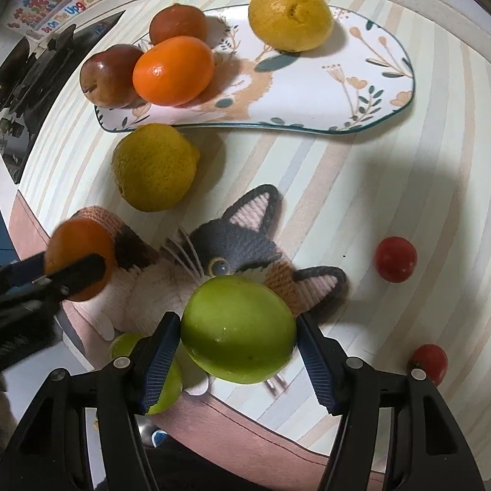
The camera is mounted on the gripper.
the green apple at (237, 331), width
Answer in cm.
It's about 5 cm across.

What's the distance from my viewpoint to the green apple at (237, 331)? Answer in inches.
Roughly 4 in from the viewpoint.

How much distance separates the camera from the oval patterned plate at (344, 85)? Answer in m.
Around 0.12 m.

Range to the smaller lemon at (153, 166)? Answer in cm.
It's roughly 12 cm from the lens.

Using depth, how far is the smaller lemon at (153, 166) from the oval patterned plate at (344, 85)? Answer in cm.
About 14 cm.

